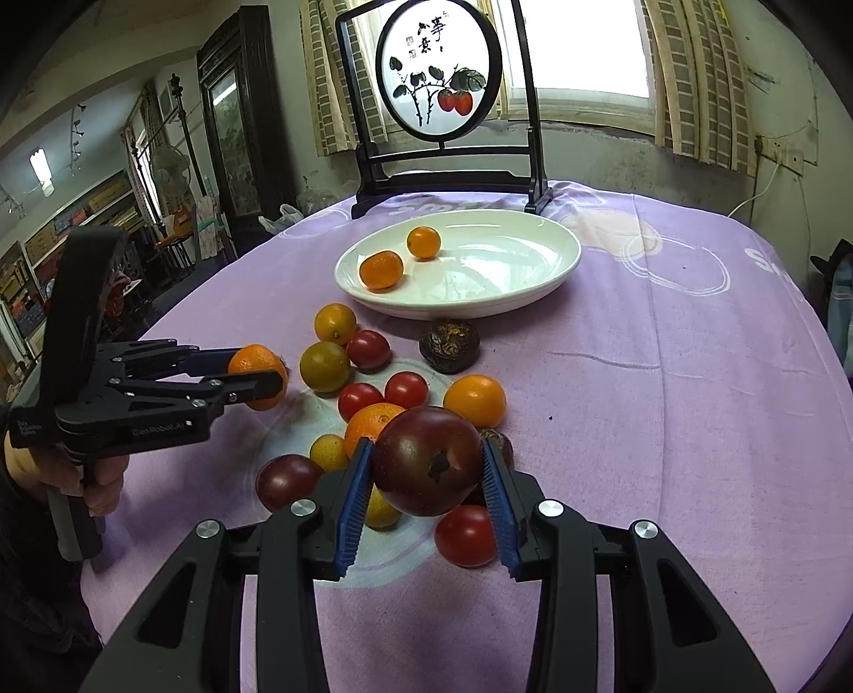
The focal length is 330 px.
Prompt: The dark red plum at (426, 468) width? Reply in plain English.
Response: Best guess: 37 millimetres.

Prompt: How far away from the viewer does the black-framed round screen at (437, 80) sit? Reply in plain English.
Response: Its depth is about 393 millimetres.

